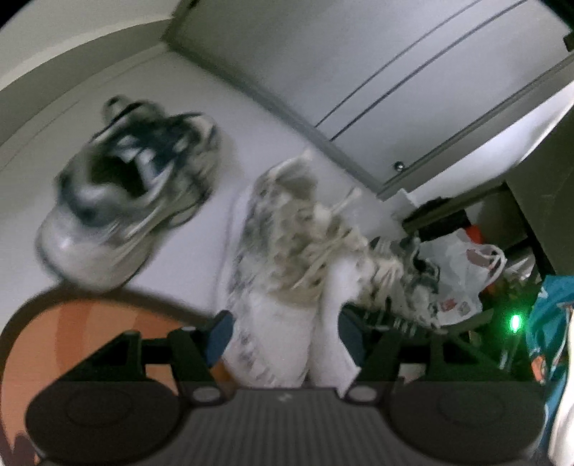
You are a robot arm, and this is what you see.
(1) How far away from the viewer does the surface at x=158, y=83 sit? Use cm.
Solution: About 36.3 cm
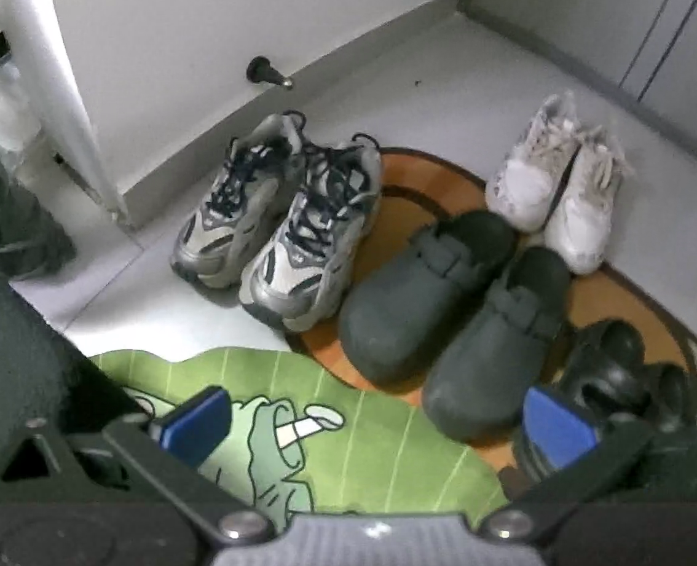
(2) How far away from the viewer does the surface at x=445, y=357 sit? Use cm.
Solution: About 45.2 cm
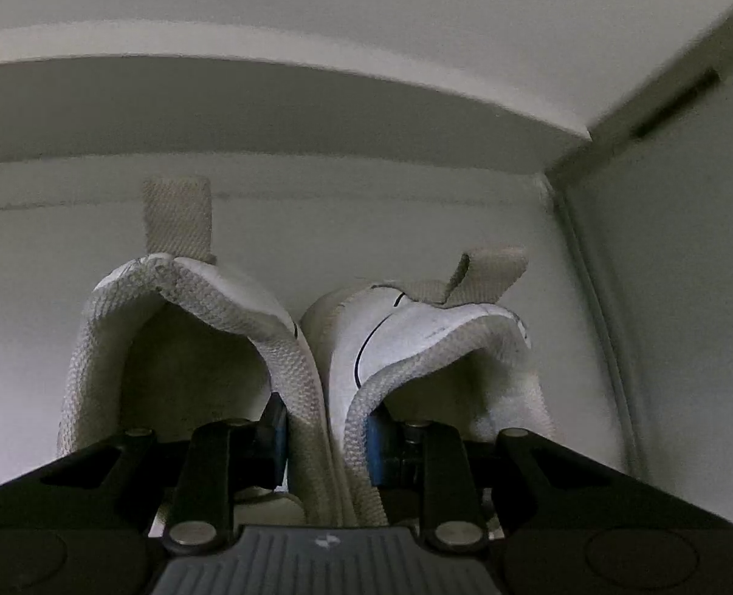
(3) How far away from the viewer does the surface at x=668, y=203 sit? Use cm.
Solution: About 27.0 cm
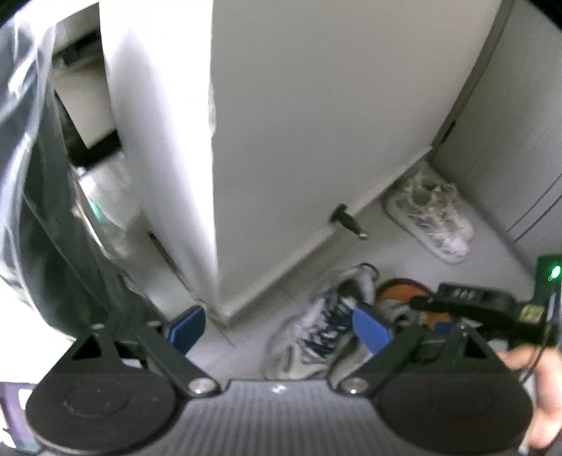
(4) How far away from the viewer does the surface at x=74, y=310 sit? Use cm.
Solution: About 17.6 cm
